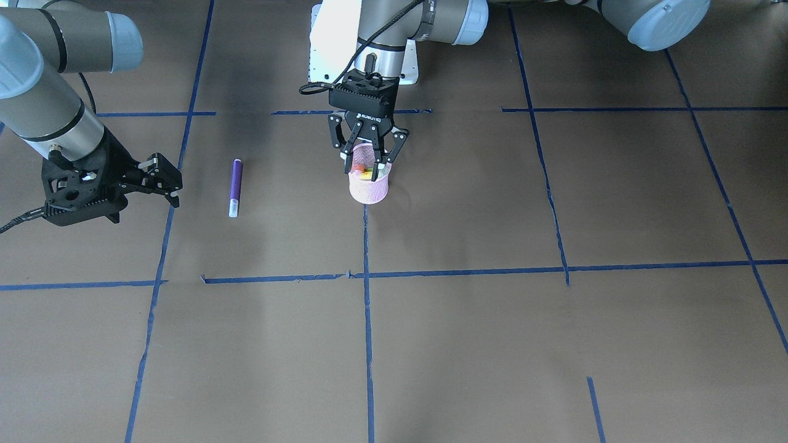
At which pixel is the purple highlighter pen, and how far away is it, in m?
(236, 193), 0.882 m
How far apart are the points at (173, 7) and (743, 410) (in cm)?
154.3
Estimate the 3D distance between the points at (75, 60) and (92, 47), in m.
0.03
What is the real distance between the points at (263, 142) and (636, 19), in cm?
76.2
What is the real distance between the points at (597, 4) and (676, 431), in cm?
79.1
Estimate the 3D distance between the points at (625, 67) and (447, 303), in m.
0.79
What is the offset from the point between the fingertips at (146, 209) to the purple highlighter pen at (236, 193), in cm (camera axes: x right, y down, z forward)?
6.0, -4.1, 21.5
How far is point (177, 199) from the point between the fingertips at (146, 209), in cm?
5.5
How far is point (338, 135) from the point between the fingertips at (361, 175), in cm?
8.2
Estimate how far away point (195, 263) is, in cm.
83.2
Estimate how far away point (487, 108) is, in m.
1.02
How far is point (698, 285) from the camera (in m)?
0.85
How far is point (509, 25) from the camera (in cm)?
113.2
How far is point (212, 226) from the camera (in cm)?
86.3
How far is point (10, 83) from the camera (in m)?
0.41
